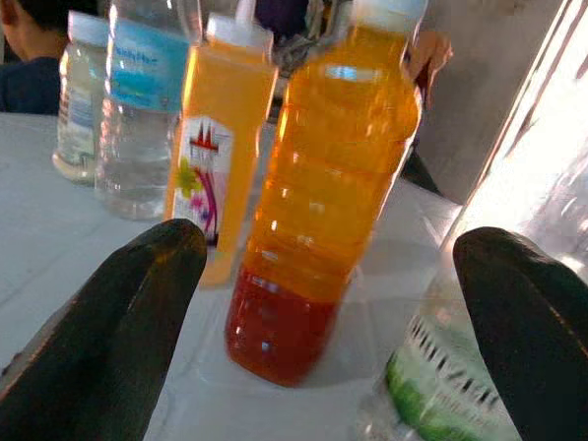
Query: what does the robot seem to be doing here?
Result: It looks like the gripper is open and approaching items on a table, probably to pick one up.
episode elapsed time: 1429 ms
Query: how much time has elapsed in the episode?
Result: The episode has been running for 1429 ms.
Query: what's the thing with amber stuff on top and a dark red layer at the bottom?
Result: It's a clear plastic bottle holding a two-toned orange and red liquid.
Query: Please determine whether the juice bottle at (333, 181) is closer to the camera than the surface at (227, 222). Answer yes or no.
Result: Yes
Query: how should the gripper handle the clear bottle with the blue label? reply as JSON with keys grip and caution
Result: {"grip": "close gently around the body and keep it upright", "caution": "thin plastic may dent if squeezed hard, and neighbours are close by"}
